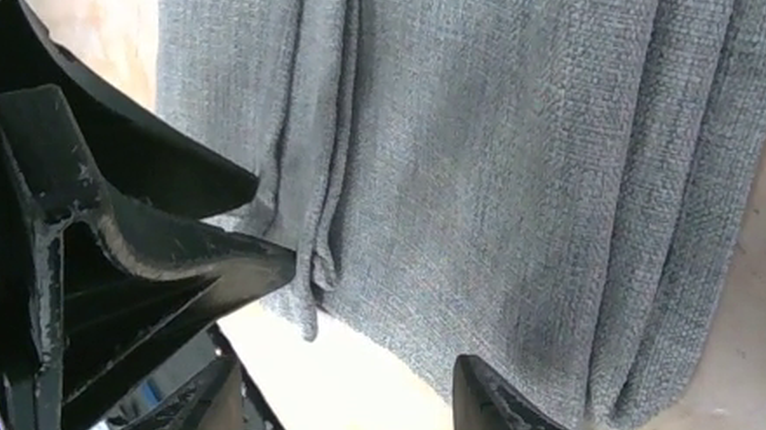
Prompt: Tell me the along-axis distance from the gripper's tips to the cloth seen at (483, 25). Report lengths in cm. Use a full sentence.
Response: In the gripper's forward direction, the gap from the tips to the cloth seen at (483, 25) measures 6.2 centimetres.

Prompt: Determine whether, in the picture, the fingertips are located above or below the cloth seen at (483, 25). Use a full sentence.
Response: The fingertips appear below the cloth seen at (483, 25) in the picture.

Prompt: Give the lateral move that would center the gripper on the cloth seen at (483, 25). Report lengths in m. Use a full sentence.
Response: Measured left/right from the fingertips, the cloth seen at (483, 25) sits 0.029 metres to the right.

